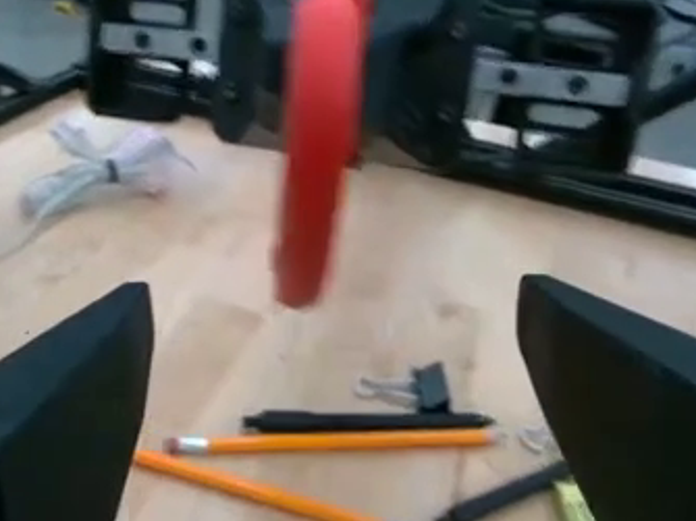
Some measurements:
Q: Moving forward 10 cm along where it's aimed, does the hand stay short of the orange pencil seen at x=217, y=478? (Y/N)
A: Y
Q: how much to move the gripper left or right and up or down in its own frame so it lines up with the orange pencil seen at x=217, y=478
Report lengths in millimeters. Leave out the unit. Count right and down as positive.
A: [-36, 198]
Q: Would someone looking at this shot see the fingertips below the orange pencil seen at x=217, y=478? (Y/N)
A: N
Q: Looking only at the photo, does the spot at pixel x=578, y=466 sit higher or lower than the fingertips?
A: lower
